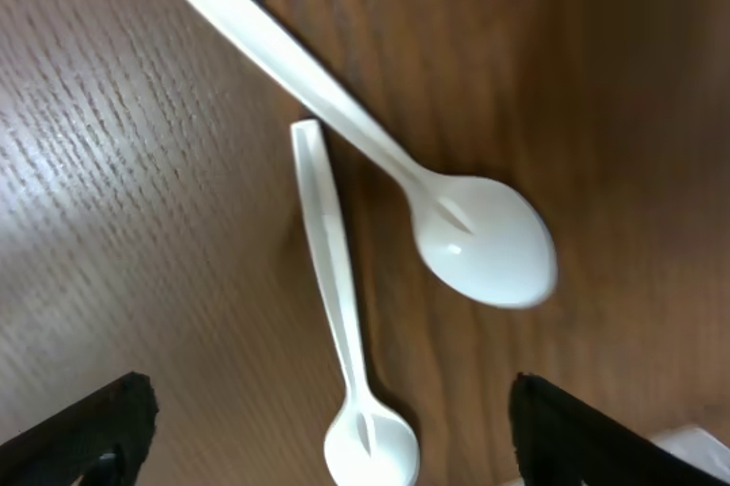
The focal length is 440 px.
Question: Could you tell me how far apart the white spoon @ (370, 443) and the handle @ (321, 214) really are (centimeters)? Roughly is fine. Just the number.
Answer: 10

